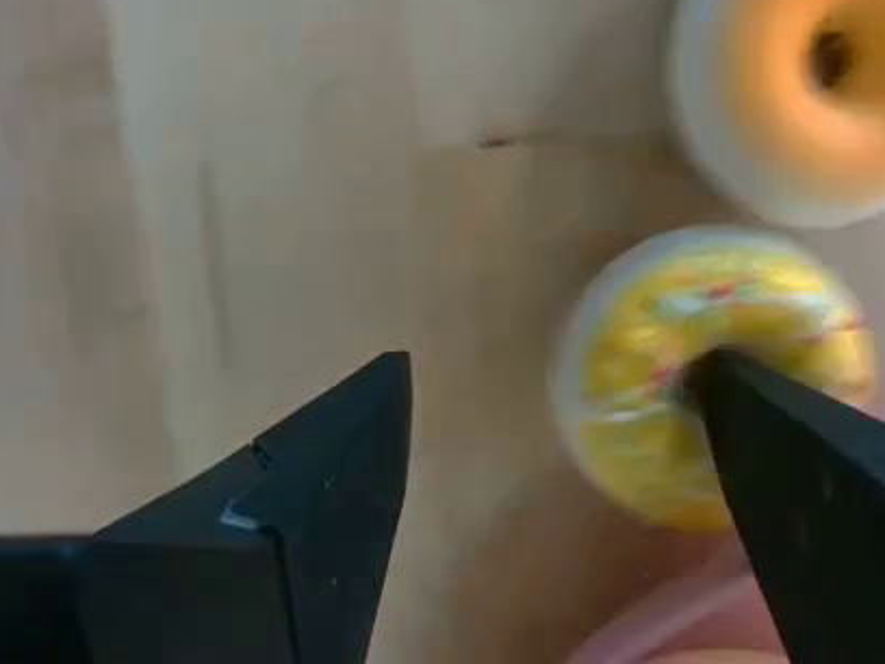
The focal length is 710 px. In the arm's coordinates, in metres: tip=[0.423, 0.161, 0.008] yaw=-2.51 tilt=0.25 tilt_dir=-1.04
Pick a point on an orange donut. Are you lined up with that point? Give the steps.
Orange donut: at (836, 59)
Where the gripper would land: (573, 391)
Gap right in the image ≈ 0.036 m
Gap up in the image ≈ 0.049 m
Image right, in the arm's axes = (cos(yaw), sin(yaw)) = (cos(-2.51), sin(-2.51)) = (-0.807, -0.590)
Image up, in the arm's axes = (-sin(yaw), cos(yaw)) = (0.590, -0.807)
Move = gap right * image right + gap up * image up = 0.036 * (-0.807, -0.590) + 0.049 * (0.590, -0.807) = (0.000, -0.061) m
Goal = tip + move = (0.423, 0.161) + (0.000, -0.061) = (0.423, 0.100) m
Length of the move = sqrt(0.000^2 + (-0.061)^2) = 0.061 m
Lined up (within 0.02 m)? 0.061 >= 0.02, so no
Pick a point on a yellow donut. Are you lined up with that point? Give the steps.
Yellow donut: at (686, 393)
Where the gripper would land: (573, 391)
Gap right in the image ≈ 0.016 m
Gap up in the image ≈ 0.001 m
Image right, in the arm's axes = (cos(yaw), sin(yaw)) = (cos(-2.51), sin(-2.51)) = (-0.807, -0.590)
Image up, in the arm's axes = (-sin(yaw), cos(yaw)) = (0.590, -0.807)
Move = gap right * image right + gap up * image up = 0.016 * (-0.807, -0.590) + 0.001 * (0.590, -0.807) = (-0.012, -0.010) m
Goal = tip + move = (0.423, 0.161) + (-0.012, -0.010) = (0.411, 0.151) m
Length of the move = sqrt((-0.012)^2 + (-0.010)^2) = 0.016 m
Lined up (within 0.02 m)? 0.016 < 0.02, so yes
